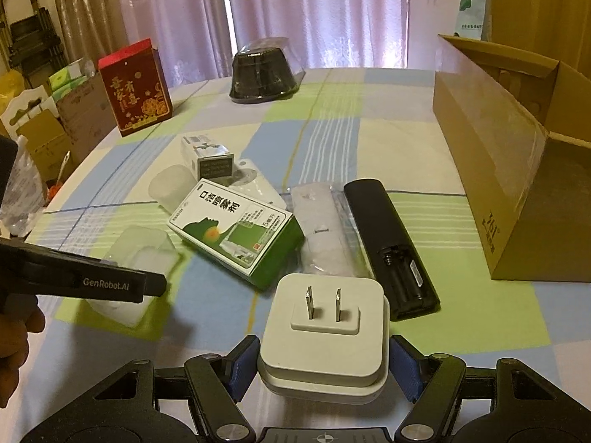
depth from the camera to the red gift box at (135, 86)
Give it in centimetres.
Maybe 41.0 cm.
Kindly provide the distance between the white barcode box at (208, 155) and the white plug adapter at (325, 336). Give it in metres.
I get 0.239 m.
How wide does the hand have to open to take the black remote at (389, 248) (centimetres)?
It's about 3.8 cm across.
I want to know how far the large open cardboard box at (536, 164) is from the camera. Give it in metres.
0.147 m or so.
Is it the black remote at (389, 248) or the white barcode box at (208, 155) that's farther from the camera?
Looks like the white barcode box.
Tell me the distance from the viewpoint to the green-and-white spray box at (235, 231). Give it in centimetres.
The green-and-white spray box at (235, 231) sits about 22.9 cm away.
